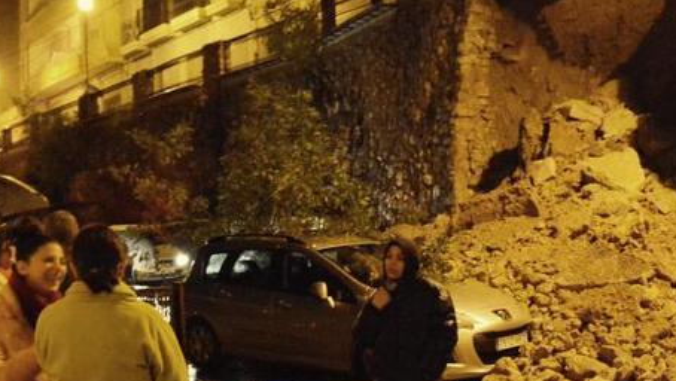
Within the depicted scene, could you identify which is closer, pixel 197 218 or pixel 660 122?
pixel 660 122

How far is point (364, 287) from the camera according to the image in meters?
10.5

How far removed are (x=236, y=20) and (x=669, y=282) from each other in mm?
29159

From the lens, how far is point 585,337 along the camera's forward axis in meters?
10.5

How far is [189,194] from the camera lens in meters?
27.9

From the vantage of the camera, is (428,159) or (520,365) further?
(428,159)

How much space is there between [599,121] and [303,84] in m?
9.42

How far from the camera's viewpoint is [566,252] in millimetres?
12562

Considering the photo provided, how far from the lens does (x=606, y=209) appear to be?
13.1 meters

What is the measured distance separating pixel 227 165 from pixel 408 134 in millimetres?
3686

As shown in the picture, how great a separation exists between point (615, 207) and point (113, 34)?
40378mm

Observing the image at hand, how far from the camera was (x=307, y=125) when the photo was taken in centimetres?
1826

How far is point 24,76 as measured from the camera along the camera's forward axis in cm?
6184

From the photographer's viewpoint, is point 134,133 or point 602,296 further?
point 134,133

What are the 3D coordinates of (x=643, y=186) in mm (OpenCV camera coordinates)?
(4359, -54, 13658)

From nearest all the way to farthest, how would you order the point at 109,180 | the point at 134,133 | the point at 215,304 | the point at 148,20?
the point at 215,304 → the point at 134,133 → the point at 109,180 → the point at 148,20

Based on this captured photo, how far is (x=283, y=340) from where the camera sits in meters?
11.2

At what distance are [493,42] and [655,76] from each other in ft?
9.33

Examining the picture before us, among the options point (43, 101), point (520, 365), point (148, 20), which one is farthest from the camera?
point (43, 101)

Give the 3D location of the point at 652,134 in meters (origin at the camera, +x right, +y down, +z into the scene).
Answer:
(4.78, -0.85, 14.55)

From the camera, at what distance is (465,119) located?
16817 millimetres

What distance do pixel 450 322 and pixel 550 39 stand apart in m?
12.2

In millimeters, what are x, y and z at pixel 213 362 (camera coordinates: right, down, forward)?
(-1534, 2138, 12277)
